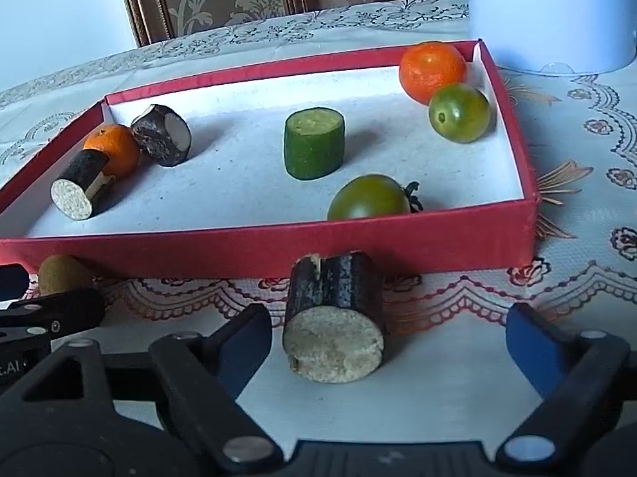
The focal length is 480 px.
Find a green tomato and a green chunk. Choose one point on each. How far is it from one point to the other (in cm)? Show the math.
Green tomato: pixel (459, 111), depth ≈ 25.2 cm
Green chunk: pixel (315, 134), depth ≈ 24.0 cm
Offset across the image ≈ 7.6 cm
Depth offset = 25.2 - 24.0 = 1.2 cm
Straight-line distance = sqrt(offset across the image^2 + depth offset^2) = sqrt(7.6^2 + 1.2^2) = 7.7 cm
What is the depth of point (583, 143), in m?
0.25
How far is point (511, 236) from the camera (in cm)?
17.3
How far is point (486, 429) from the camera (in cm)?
13.0
